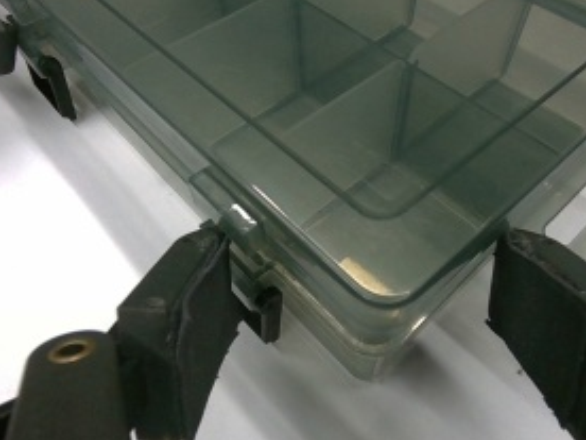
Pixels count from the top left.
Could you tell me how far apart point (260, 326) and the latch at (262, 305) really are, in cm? Straight line: 0.9 cm.
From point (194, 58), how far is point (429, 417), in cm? Close to 11.0 cm.
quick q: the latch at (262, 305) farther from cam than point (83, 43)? no
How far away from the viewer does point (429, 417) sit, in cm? It's 11.2 cm away.
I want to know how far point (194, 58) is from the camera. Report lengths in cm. The camera is 12.4 cm from point (194, 58).
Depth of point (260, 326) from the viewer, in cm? 9.7 cm from the camera.
